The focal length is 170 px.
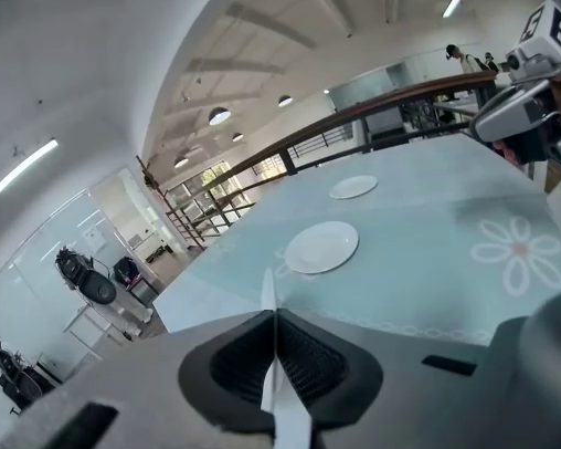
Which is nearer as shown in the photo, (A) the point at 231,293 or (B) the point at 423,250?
(B) the point at 423,250

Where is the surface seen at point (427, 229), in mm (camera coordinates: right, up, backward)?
(252, -7, -235)

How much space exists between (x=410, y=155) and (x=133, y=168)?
169.14 inches

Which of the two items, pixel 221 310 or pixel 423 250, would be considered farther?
pixel 221 310

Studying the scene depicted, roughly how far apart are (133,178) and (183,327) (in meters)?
3.922

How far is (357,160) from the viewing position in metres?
0.725

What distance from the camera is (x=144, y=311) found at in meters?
1.800

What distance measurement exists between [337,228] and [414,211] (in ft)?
0.537

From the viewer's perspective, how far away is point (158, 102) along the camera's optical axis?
1.366 meters

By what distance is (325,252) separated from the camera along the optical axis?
0.312 meters

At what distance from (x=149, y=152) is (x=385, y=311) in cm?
364.2

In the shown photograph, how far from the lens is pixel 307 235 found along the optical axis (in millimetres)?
384

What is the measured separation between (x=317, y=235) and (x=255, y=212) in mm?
439

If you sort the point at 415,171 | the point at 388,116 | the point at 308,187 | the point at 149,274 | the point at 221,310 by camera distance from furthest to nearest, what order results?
the point at 388,116 > the point at 149,274 > the point at 308,187 > the point at 415,171 > the point at 221,310

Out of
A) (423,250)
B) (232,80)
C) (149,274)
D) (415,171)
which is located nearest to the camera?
(423,250)

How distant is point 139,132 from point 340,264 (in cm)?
321.1

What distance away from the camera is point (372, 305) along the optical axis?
188 millimetres

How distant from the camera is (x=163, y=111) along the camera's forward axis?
5.252 ft

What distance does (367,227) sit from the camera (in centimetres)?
32.2

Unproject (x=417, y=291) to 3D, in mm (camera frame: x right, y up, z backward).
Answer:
(175, -83, -170)

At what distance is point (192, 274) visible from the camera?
0.505 metres

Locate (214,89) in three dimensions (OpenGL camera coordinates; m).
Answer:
(-1.890, 4.028, -3.955)

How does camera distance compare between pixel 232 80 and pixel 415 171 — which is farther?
pixel 232 80
